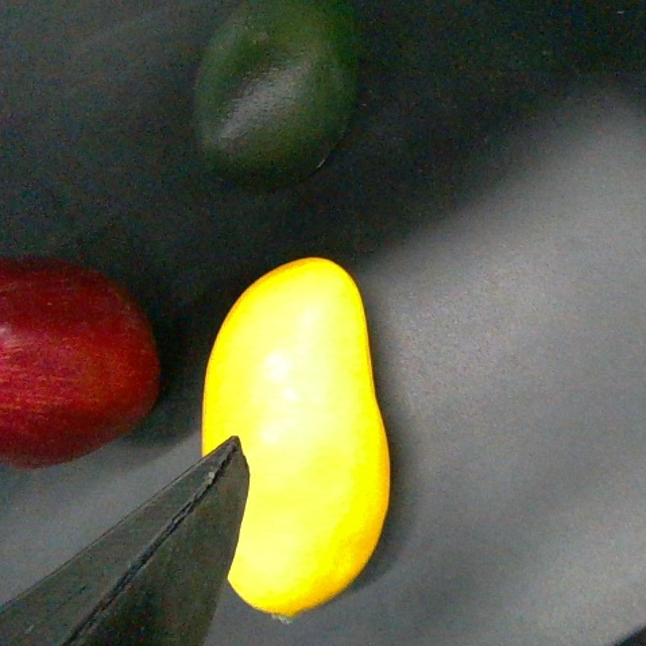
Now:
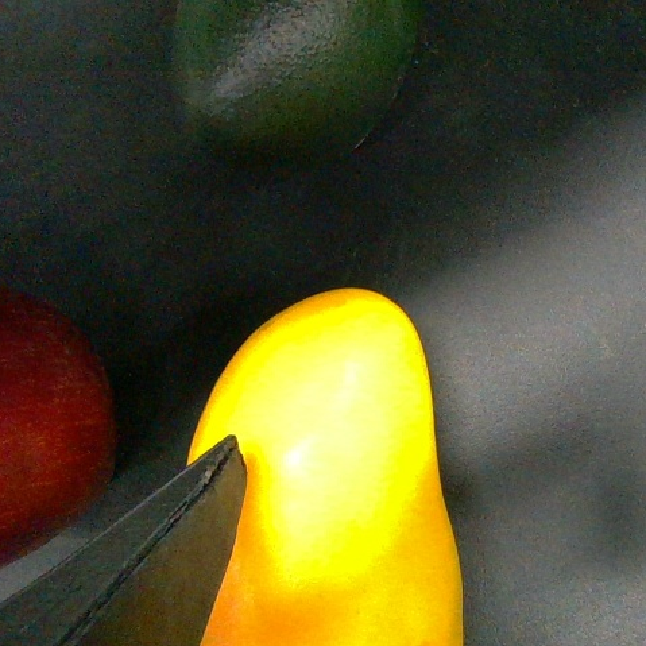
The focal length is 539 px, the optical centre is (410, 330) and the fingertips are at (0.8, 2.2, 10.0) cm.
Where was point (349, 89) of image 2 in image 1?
[307, 129]
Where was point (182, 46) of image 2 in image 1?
[200, 107]
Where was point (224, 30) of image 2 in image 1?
[226, 96]
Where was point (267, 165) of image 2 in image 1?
[257, 181]
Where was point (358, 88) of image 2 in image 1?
[312, 128]
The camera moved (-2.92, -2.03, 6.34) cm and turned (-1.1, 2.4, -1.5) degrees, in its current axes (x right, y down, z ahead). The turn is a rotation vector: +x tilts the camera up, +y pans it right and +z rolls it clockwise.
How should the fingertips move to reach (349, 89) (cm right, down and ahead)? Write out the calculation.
Match in image 1: (307, 129)
Lens distortion: small
Corrected for the turn = (307, 129) rotated by (1.1, -2.4, 1.5) degrees = (288, 112)
Parallax in x = 288 - 349 = -61 px
Pixels from centre = 288 - 410 = -122 px
Depth = (focal length * move right - pixels from centre * move ahead) / parallax = (539 * (-2.92) - (-122) * 6.34) / (-61) = (-1573.88 - (-773.48)) / (-61) = -800.4 / (-61) = 13.1 cm
Right of the camera = (x - centre x) * depth / focal length = (349 - 410) * 13.1 / 539 = -1.5 cm
Down from the camera = (y - centre y) * depth / focal length = (89 - 330) * 13.1 / 539 = -5.9 cm
Offset = (right, down, depth) - fingertips = (-1.5, -5.9, 13.1) - (0.8, 2.2, 10.0) = (-2.3, -8.1, 3.1) cm
If I closed now, would that point be between the fingertips? no
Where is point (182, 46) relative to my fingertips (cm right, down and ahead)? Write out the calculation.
Match in image 1: (200, 107)
Lens distortion: small
Corrected for the turn = (200, 107) rotated by (1.1, -2.4, 1.5) degrees = (178, 85)
Parallax in y = 85 - 46 = 39 px
Pixels from centre = 85 - 330 = -245 px
Depth = (focal length * move down - pixels from centre * move ahead) / parallax = (539 * (-2.03) - (-245) * 6.34) / 39 = (-1094.17 - (-1553.3)) / 39 = 459.13 / 39 = 11.8 cm
Right of the camera = (x - centre x) * depth / focal length = (182 - 410) * 11.8 / 539 = -5.0 cm
Down from the camera = (y - centre y) * depth / focal length = (46 - 330) * 11.8 / 539 = -6.2 cm
Offset = (right, down, depth) - fingertips = (-5.0, -6.2, 11.8) - (0.8, 2.2, 10.0) = (-5.8, -8.4, 1.8) cm
If I closed now, would that point be between the fingertips? no
